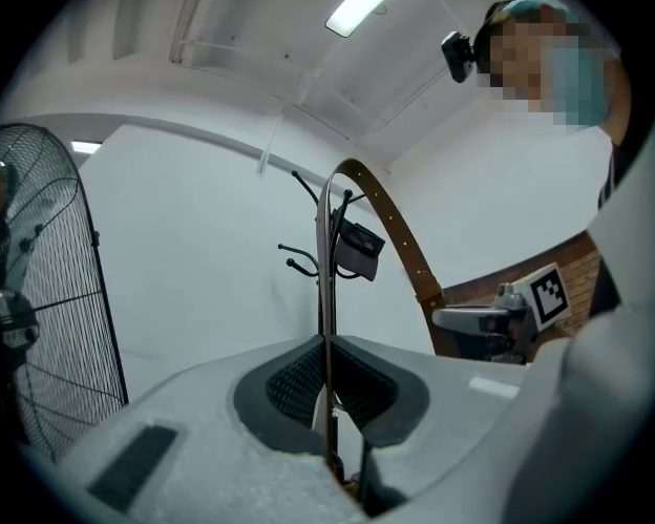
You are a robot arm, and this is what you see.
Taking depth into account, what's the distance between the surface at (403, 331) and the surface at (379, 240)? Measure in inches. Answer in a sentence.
The direct distance between the surface at (403, 331) and the surface at (379, 240) works out to 36.1 inches.
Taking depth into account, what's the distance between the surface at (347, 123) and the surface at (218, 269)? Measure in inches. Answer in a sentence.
The direct distance between the surface at (347, 123) and the surface at (218, 269) works out to 77.5 inches.
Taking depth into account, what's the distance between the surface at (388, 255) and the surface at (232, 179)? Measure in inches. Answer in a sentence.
The direct distance between the surface at (388, 255) and the surface at (232, 179) works out to 47.1 inches.
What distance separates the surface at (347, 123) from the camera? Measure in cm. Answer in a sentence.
The distance from the camera to the surface at (347, 123) is 145.6 centimetres.
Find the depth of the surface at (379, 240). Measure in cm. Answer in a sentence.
The camera is separated from the surface at (379, 240) by 43.0 centimetres.
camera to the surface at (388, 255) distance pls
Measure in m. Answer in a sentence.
The z-distance from the camera to the surface at (388, 255) is 1.243 metres.
